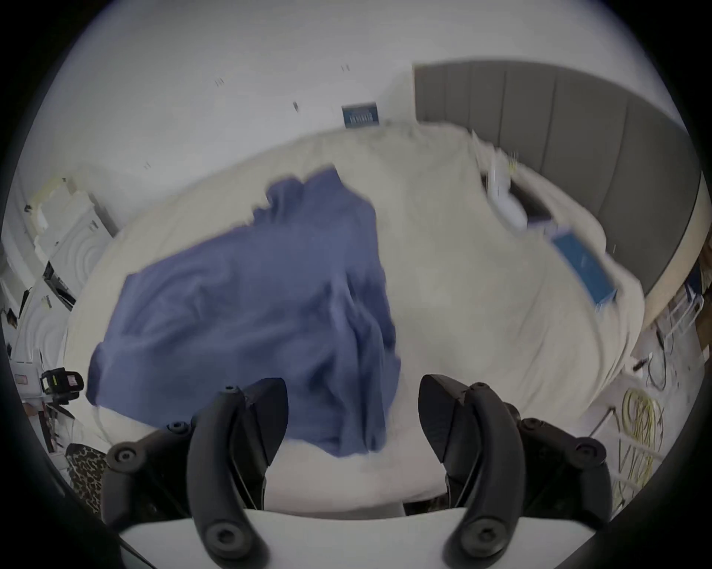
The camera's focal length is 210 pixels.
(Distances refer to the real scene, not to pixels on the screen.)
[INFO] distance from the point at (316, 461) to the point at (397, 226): 11.9 in
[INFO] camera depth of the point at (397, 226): 11.7 in
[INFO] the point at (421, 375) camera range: 6.9 in
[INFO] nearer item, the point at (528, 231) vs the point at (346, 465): the point at (346, 465)
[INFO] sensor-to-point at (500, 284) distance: 8.5 in
